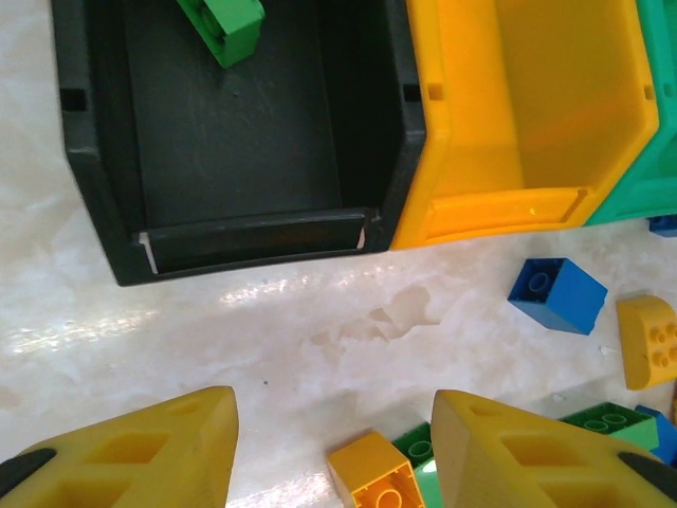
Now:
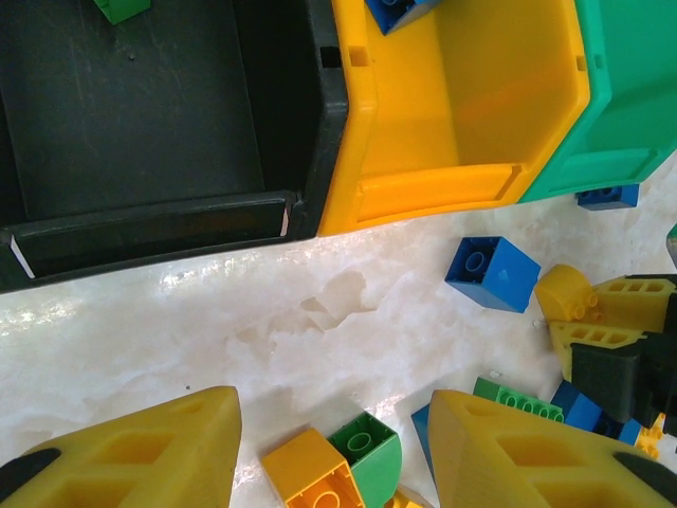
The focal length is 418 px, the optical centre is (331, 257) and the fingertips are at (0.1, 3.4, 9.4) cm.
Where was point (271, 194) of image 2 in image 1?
[352, 210]
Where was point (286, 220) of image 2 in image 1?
[363, 234]
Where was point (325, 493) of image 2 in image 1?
[388, 491]
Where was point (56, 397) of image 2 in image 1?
[157, 380]
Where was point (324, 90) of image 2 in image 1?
[405, 120]
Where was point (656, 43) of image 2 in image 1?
out of view
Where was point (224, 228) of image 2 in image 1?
[308, 239]
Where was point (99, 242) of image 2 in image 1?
[206, 247]
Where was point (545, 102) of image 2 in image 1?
[612, 129]
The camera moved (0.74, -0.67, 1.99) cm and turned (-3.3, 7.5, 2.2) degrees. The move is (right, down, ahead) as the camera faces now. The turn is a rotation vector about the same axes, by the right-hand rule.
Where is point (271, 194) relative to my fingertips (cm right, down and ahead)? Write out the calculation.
In image 1: (352, 210)
Lens distortion: small
With the camera's turn undone = (352, 210) rotated by (3.3, -7.5, -2.2) degrees = (295, 186)
Disparity in x = 295 - 271 = 24 px
Pixels from centre = 295 - 331 = -36 px
Depth = (focal length · move right - pixels from centre · move ahead) / disparity = (418 · 0.74 - (-36) · 1.99) / 24 = (309.32 - (-71.64)) / 24 = 380.96 / 24 = 15.9 cm
Right of the camera = (x - centre x) · depth / focal length = (271 - 331) · 15.9 / 418 = -2.3 cm
Down from the camera = (y - centre y) · depth / focal length = (194 - 257) · 15.9 / 418 = -2.4 cm
Offset = (right, down, depth) - fingertips = (-2.3, -2.4, 15.9) - (0.1, 3.4, 9.4) = (-2.4, -5.8, 6.5) cm
If I closed now, would that point be between the fingertips? no
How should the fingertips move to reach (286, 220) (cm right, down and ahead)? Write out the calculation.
In image 1: (363, 234)
Lens distortion: small
With the camera's turn undone = (363, 234) rotated by (3.3, -7.5, -2.2) degrees = (307, 210)
Disparity in x = 307 - 286 = 21 px
Pixels from centre = 307 - 331 = -24 px
Depth = (focal length · move right - pixels from centre · move ahead) / disparity = (418 · 0.74 - (-24) · 1.99) / 21 = (309.32 - (-47.76)) / 21 = 357.08 / 21 = 17.0 cm
Right of the camera = (x - centre x) · depth / focal length = (286 - 331) · 17.0 / 418 = -1.8 cm
Down from the camera = (y - centre y) · depth / focal length = (220 - 257) · 17.0 / 418 = -1.5 cm
Offset = (right, down, depth) - fingertips = (-1.8, -1.5, 17.0) - (0.1, 3.4, 9.4) = (-1.9, -4.9, 7.6) cm
If I closed now, would that point be between the fingertips? no
